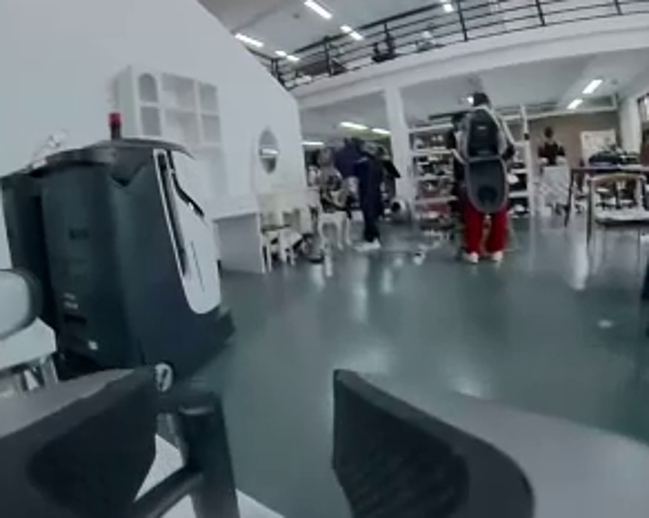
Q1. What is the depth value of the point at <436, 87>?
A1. The point at <436, 87> sits about 520.7 centimeters away.

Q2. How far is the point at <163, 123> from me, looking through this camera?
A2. Depth: 224.6 centimeters.

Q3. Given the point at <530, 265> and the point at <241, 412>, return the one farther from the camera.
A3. The farther one is the point at <530, 265>.

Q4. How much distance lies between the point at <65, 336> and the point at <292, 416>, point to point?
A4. That's roughly 95.3 centimeters.

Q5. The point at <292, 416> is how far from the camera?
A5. Roughly 112.6 centimeters from the viewpoint.

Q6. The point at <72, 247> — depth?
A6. It's 103.0 centimeters away.

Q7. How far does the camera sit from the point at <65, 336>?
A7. It's 111.6 centimeters away.

